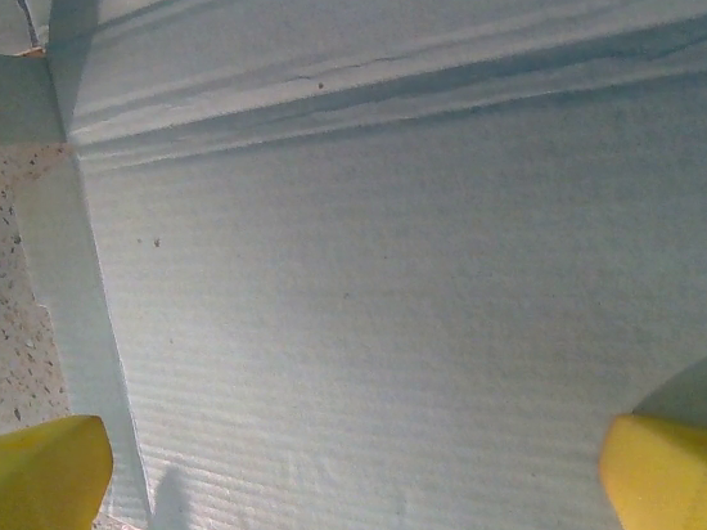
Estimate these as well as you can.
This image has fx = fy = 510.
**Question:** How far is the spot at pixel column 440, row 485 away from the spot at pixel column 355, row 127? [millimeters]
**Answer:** Approximately 80mm

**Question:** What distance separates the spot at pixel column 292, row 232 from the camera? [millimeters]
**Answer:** Approximately 114mm

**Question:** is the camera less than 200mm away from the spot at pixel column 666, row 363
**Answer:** Yes

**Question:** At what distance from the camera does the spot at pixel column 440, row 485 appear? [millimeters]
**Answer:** Approximately 112mm

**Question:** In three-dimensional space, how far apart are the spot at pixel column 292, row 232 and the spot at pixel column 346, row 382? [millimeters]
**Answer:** Approximately 37mm

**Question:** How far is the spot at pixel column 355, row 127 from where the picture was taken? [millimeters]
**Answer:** Approximately 102mm

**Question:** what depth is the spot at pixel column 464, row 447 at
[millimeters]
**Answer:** Approximately 107mm

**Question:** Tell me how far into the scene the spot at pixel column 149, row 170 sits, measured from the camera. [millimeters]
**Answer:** Approximately 131mm

